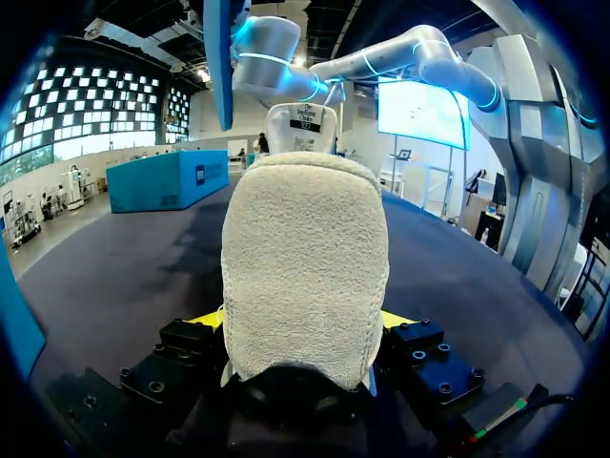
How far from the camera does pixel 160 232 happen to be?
29.3 centimetres

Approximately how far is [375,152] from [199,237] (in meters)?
5.016

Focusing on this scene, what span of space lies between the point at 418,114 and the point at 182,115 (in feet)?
24.141

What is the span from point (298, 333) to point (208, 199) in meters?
0.528

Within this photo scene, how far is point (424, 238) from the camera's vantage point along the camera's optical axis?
314 millimetres

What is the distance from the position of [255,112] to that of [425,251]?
721.1cm

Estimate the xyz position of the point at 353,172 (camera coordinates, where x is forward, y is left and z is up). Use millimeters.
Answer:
(75, -20, 24)

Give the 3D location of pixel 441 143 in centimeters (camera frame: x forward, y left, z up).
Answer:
(149.5, -136.7, 89.0)

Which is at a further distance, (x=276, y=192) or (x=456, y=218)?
(x=456, y=218)

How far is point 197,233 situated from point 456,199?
3666 millimetres

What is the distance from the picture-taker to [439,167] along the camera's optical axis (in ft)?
8.801

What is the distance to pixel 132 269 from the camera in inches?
7.19

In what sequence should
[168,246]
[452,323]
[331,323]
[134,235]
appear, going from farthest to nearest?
[134,235] > [168,246] > [452,323] > [331,323]

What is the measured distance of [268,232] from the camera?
72 mm

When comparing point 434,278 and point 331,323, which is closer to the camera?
point 331,323

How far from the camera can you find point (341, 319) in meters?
0.069

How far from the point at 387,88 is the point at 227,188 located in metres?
1.923

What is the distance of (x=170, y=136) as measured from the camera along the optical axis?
16.938 feet

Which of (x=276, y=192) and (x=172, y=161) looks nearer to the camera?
(x=276, y=192)

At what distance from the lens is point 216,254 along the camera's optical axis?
239 millimetres

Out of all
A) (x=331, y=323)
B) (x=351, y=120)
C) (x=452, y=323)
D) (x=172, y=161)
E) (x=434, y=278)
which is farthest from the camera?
(x=351, y=120)

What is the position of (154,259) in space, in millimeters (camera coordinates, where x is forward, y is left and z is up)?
(213, 196, -33)

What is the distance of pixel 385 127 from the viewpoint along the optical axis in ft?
5.448
